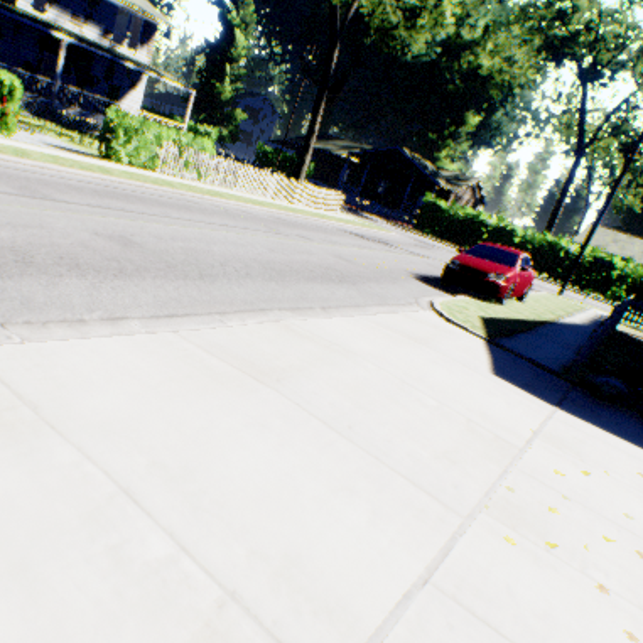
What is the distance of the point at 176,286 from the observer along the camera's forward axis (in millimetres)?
7137

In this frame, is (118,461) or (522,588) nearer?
(118,461)

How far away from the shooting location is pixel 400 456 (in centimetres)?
467

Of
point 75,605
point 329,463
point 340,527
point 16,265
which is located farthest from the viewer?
point 16,265

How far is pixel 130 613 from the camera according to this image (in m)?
2.19

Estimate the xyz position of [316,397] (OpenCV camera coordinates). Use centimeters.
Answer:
(-7, 73, 511)

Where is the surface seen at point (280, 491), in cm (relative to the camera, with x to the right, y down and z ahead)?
(-28, 112, 347)

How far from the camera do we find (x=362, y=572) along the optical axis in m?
3.08

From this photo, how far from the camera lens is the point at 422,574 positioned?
328 centimetres

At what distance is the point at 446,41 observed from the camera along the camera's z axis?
68.8 meters

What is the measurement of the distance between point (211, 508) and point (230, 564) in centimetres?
41

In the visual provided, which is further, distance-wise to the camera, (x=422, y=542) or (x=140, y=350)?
(x=140, y=350)

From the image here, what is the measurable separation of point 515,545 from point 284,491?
1787mm

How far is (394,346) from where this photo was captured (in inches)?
312

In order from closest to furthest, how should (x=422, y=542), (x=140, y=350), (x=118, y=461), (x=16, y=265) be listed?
(x=118, y=461), (x=422, y=542), (x=140, y=350), (x=16, y=265)

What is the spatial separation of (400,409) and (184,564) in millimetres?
3478

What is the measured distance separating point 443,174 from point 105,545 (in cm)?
6288

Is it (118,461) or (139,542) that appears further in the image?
(118,461)

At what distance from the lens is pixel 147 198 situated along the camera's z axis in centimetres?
1400

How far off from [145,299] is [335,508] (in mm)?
3686

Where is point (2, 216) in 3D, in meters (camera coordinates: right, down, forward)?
(-4.64, -1.51, 7.36)

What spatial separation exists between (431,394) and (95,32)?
37.0 metres

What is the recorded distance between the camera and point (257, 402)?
4521 mm
